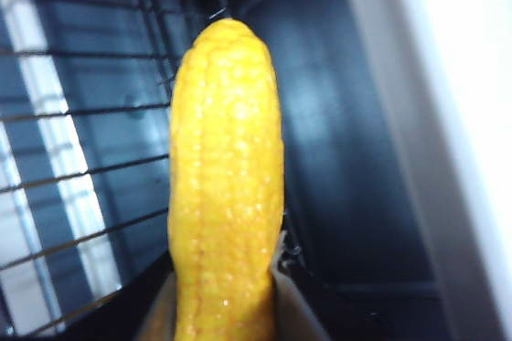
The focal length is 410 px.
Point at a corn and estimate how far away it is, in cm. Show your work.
Pixel: (226, 143)
Opposite edges: (169, 209), (282, 209)
Size in pixels = 282 - 169 = 113 px
Physical size: about 3.2 cm
Depth = focal length * physical size / size in pixels = 410 * 3.2 / 113 = 11.6 cm
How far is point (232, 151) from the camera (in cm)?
10.9
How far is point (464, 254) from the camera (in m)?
0.105
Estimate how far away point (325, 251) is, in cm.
30.5
